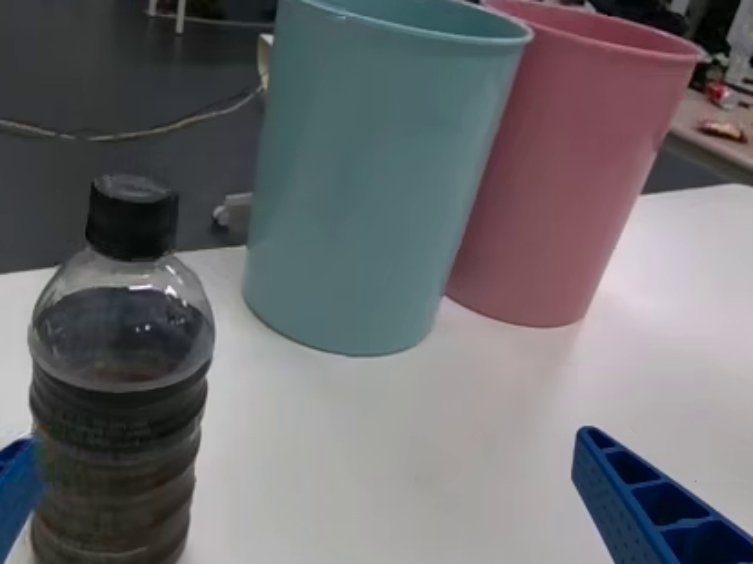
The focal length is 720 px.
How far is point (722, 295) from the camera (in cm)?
67.7
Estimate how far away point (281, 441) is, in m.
0.41
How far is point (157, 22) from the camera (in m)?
4.95
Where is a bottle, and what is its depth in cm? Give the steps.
Location: (120, 392)
Edges: (30, 389), (206, 389)
Apparent size = 206 - 30 = 176 px
True size: about 6.5 cm
Depth = focal length * true size / apparent size = 720 * 6.5 / 176 = 26.6 cm
